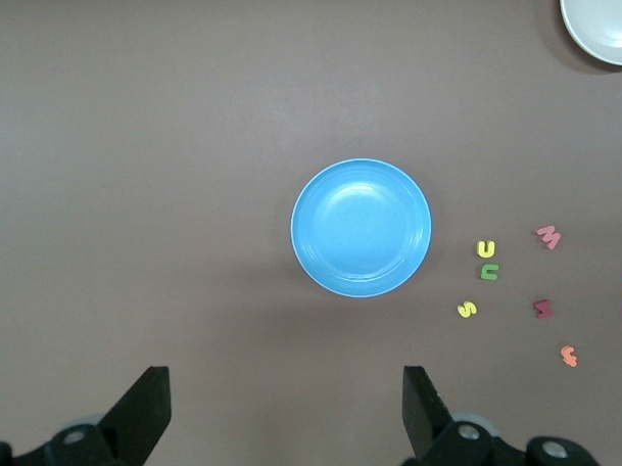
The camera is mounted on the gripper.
claw tip to the blue plate near (x=361, y=218) distance:
0.425 meters
